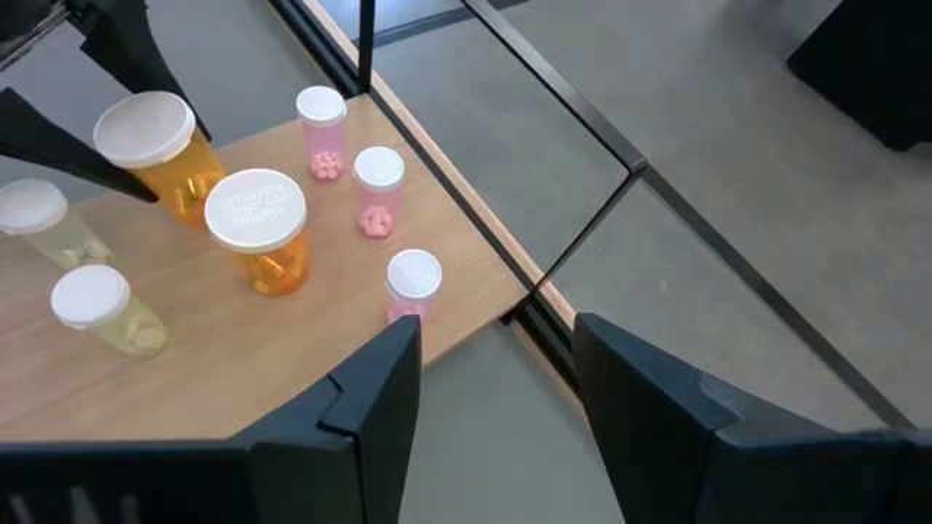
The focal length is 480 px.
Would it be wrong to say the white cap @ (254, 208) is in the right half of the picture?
yes

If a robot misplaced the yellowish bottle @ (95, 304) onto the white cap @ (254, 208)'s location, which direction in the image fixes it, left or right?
left

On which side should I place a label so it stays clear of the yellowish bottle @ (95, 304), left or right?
right

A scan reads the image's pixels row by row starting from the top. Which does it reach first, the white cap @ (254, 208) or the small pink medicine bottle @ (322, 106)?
the small pink medicine bottle

